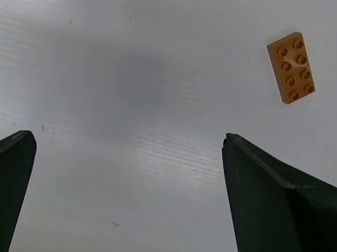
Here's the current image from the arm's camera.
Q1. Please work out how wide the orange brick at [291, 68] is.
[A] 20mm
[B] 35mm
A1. [B] 35mm

